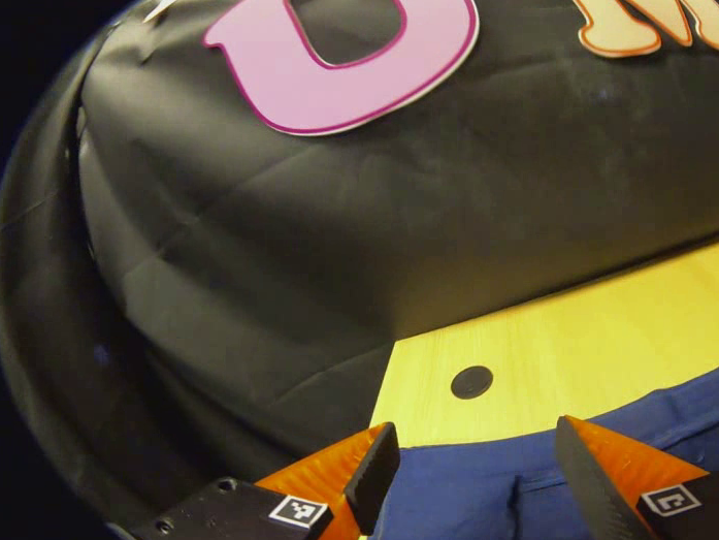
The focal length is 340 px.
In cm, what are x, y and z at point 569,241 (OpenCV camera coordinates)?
(29.2, -5.1, 39.5)

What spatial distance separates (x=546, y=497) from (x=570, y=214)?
0.395 meters

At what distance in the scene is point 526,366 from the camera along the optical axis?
340 mm

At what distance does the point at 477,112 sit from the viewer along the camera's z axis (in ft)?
1.122

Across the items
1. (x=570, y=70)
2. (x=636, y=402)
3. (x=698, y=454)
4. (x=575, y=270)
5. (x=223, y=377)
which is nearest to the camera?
(x=698, y=454)

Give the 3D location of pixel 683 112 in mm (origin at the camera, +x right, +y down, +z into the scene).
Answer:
(411, -274, 239)

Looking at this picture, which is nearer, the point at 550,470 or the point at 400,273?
the point at 550,470

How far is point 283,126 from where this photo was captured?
1.298 feet

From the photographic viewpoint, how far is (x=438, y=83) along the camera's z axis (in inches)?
12.89

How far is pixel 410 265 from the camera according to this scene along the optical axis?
18.94 inches

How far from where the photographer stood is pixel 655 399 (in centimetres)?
18.2

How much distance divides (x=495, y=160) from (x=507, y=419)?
350mm

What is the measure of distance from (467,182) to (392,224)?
12.3cm

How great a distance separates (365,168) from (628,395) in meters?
0.433

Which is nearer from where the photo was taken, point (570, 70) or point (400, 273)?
point (570, 70)

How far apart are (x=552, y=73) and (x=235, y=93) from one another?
0.418 m

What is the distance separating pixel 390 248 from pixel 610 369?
341 mm

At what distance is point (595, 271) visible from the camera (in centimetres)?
40.1

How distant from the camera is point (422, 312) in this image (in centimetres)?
52.0

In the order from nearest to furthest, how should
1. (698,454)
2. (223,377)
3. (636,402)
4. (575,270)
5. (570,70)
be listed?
1. (698,454)
2. (636,402)
3. (570,70)
4. (575,270)
5. (223,377)

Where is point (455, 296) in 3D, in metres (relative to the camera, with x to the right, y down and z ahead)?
(0.145, 0.047, 0.486)

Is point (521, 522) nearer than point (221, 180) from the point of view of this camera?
Yes

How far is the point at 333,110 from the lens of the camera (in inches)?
14.67
